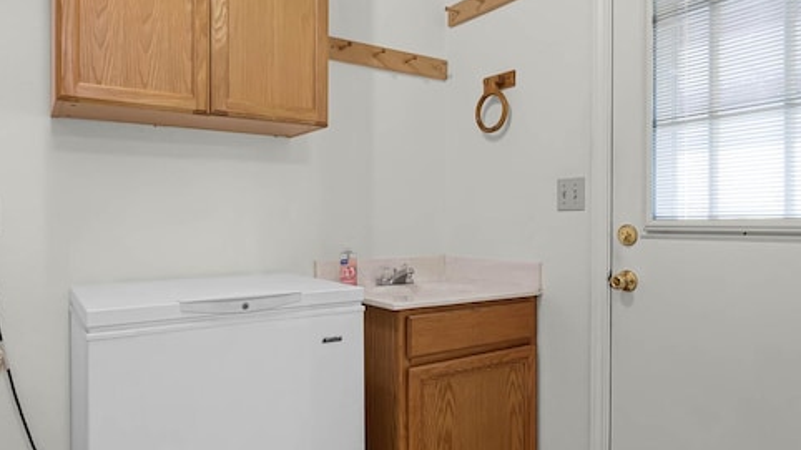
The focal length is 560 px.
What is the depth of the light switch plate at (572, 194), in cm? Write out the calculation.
Endpoints: (570, 177), (570, 211)
Real size ≈ 12.5 cm
Size in pixels = 211 - 177 = 34 px
Depth = focal length · real size / size in pixels = 560 · 12.5 / 34 = 205.9 cm
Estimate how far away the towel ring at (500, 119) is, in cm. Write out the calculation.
Endpoints: (493, 92), (493, 134)
Real size ≈ 17.7 cm
Size in pixels = 134 - 92 = 42 px
Depth = focal length · real size / size in pixels = 560 · 17.7 / 42 = 236.0 cm
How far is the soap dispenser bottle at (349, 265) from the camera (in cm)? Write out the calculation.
Endpoints: (348, 249), (348, 284)
Real size ≈ 14.4 cm
Size in pixels = 284 - 249 = 35 px
Depth = focal length · real size / size in pixels = 560 · 14.4 / 35 = 230.4 cm
